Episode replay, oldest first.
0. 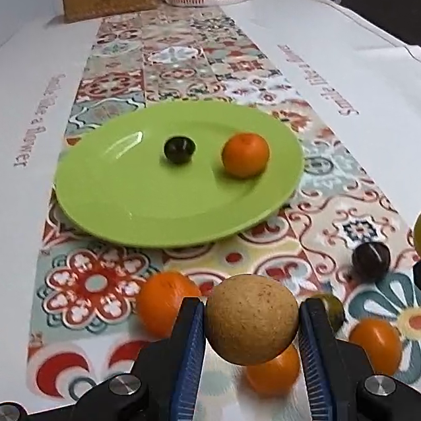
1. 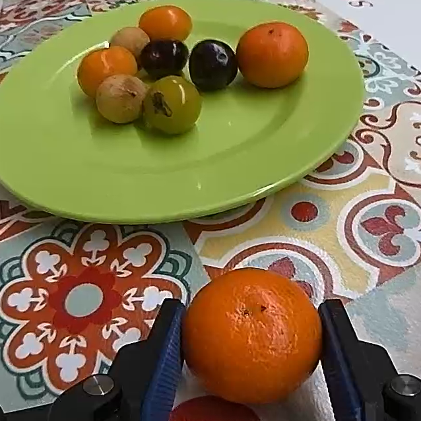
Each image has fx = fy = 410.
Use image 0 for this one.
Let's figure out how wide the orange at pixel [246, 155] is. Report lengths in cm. Around 4.0 cm across.
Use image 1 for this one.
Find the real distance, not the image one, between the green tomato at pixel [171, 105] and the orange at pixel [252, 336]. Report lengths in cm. About 12.3 cm, straight-line.
